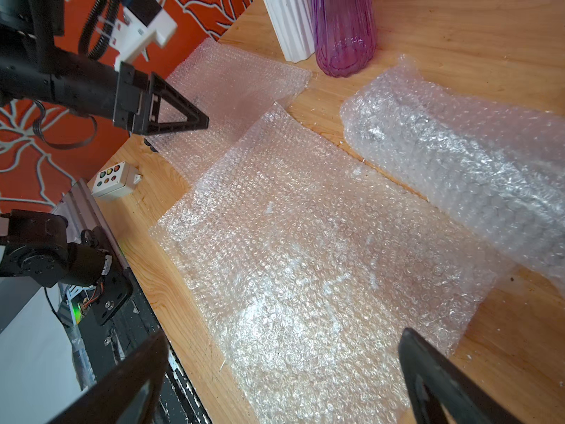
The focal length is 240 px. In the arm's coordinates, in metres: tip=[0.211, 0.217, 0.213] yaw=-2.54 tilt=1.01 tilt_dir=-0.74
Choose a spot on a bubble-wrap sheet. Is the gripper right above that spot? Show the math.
Bubble-wrap sheet: at (525, 174)
Where the gripper would land: (348, 348)
Error right in the picture ≈ 0.158 m
Error up in the picture ≈ 0.108 m
Picture right, in the arm's axes = (cos(yaw), sin(yaw)) = (cos(-2.54), sin(-2.54)) = (-0.824, -0.566)
Picture up, in the arm's axes = (-sin(yaw), cos(yaw)) = (0.566, -0.824)
Move = error right × picture right + error up × picture up = 0.158 × (-0.824, -0.566) + 0.108 × (0.566, -0.824) = (-0.069, -0.178) m
Goal = tip + move = (0.211, 0.217) + (-0.069, -0.178) = (0.142, 0.039) m
Length of the move = √((-0.069)² + (-0.178)²) = 0.191 m
Lined up (within 0.02 m)? 0.191 ≥ 0.02, so no
